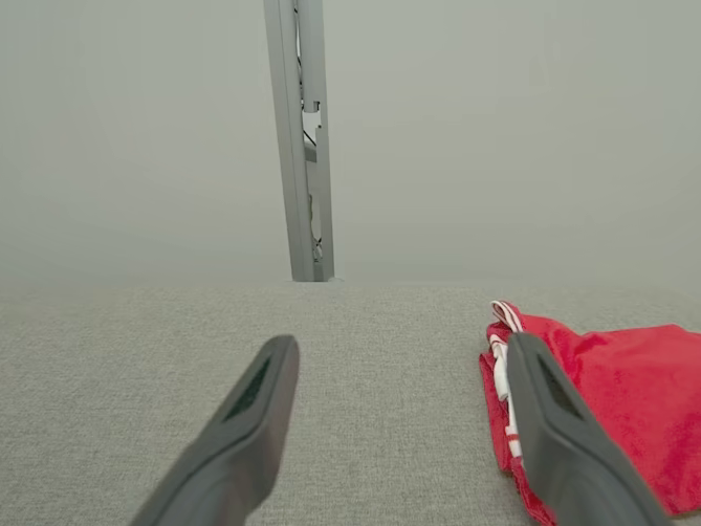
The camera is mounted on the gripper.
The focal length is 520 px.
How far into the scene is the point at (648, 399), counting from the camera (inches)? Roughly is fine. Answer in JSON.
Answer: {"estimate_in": 11}
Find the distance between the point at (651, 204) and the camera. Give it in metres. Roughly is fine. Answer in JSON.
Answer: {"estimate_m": 0.75}
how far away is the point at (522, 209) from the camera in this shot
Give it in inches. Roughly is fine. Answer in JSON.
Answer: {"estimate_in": 30}
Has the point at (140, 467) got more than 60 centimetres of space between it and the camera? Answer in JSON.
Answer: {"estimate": false}
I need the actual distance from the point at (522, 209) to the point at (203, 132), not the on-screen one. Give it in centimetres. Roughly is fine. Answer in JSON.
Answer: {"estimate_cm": 47}
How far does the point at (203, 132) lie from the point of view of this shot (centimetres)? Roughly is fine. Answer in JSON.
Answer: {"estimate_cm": 76}
